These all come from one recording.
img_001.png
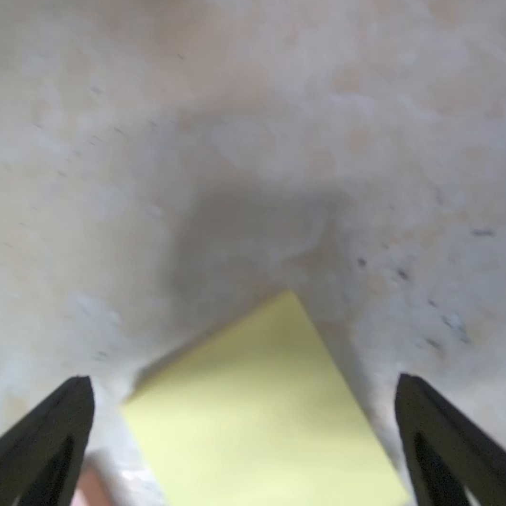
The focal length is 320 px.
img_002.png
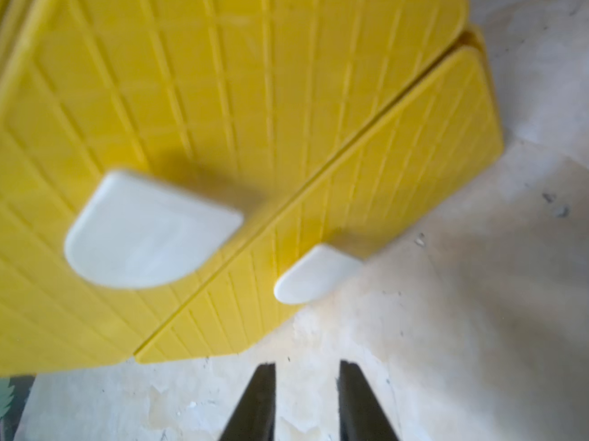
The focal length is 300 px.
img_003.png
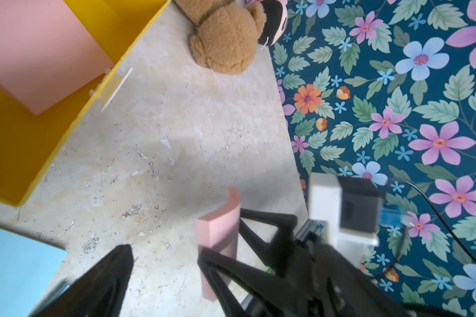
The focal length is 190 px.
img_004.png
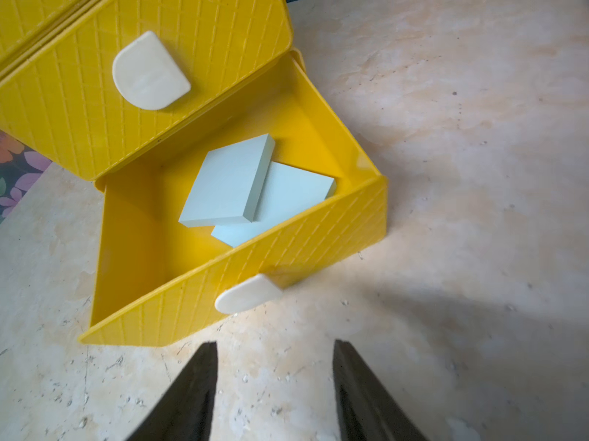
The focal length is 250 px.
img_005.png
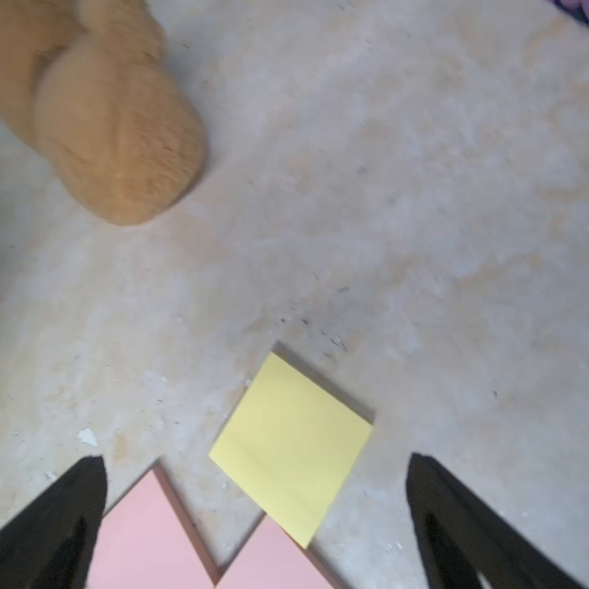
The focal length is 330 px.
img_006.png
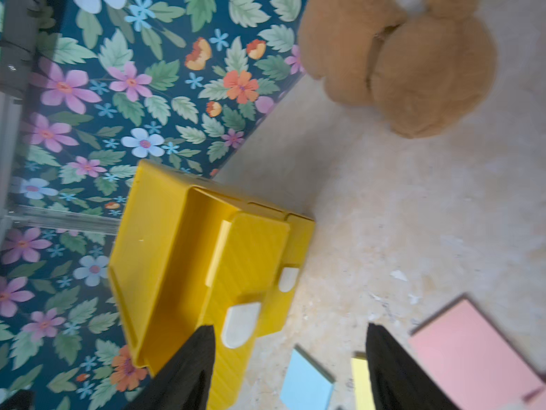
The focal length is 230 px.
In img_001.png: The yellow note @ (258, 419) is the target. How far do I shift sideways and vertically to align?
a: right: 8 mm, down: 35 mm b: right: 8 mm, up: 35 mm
a
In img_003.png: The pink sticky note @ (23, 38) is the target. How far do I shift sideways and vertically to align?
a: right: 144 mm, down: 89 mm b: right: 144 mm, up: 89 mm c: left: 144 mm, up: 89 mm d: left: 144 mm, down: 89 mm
c
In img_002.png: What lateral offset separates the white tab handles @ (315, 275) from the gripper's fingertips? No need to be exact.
right: 7 mm
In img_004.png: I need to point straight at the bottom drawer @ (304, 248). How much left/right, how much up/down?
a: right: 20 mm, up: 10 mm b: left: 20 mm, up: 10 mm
a
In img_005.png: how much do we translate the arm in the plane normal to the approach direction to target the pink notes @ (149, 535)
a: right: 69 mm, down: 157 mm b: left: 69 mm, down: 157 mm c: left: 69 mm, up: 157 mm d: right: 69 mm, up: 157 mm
b
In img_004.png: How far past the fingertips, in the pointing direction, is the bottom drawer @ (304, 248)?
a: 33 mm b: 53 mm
b
